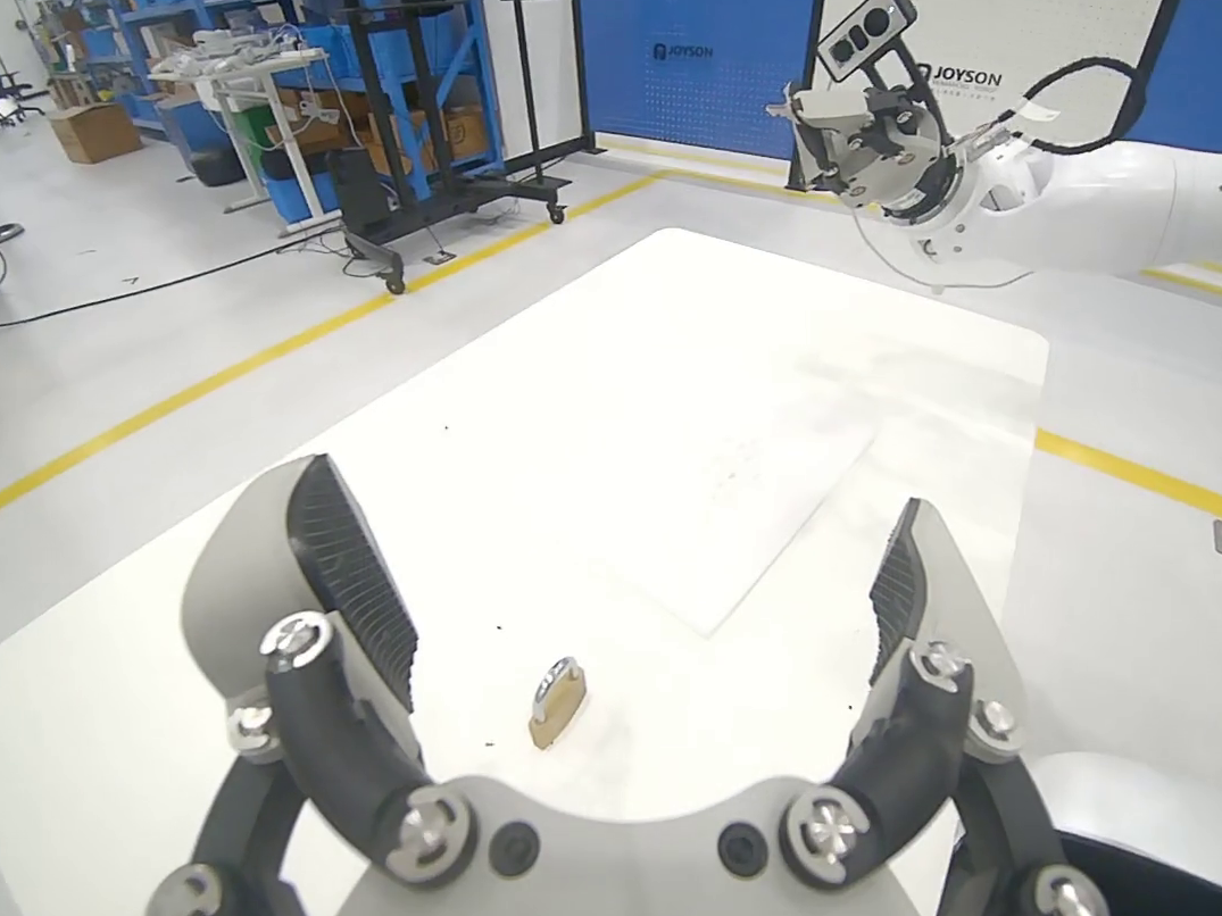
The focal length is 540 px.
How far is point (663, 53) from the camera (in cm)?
290.5
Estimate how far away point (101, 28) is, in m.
3.669
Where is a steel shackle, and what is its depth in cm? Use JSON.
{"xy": [557, 701], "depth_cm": 31.6}
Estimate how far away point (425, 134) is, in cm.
271.0
